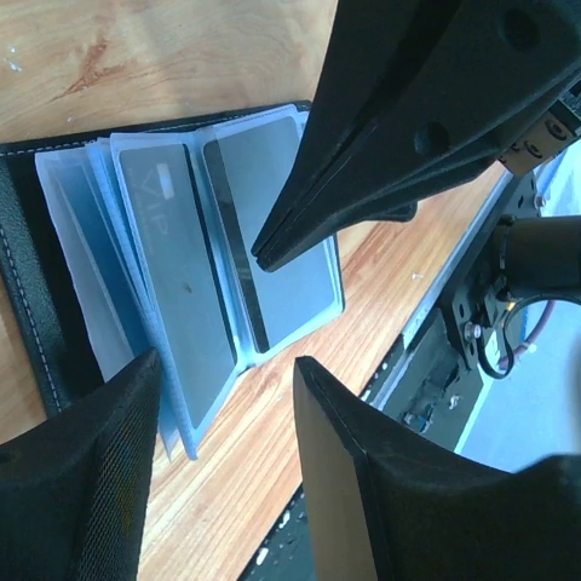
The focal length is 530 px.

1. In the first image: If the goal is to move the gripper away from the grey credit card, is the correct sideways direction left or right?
right
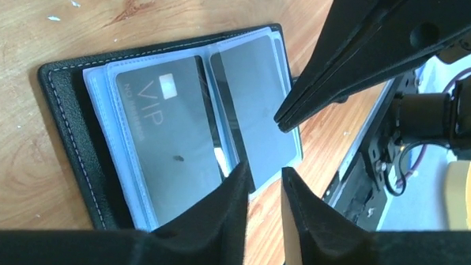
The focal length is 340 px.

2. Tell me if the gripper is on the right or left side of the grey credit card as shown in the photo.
right
